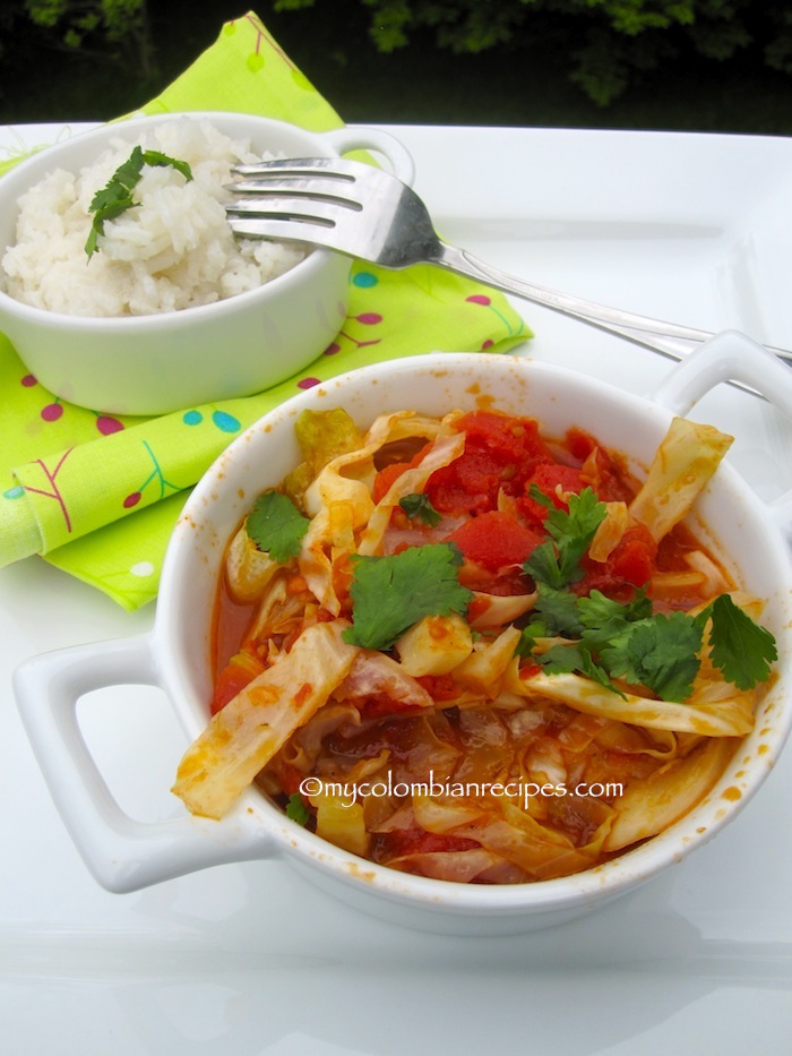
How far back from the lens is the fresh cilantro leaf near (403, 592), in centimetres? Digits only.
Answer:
34.9
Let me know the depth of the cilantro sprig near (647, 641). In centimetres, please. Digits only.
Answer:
34.6
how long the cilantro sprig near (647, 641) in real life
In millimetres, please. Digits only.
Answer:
59
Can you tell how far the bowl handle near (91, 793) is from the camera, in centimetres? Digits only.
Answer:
32.3
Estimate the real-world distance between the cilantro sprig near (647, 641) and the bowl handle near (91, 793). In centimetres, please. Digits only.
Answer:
13.0
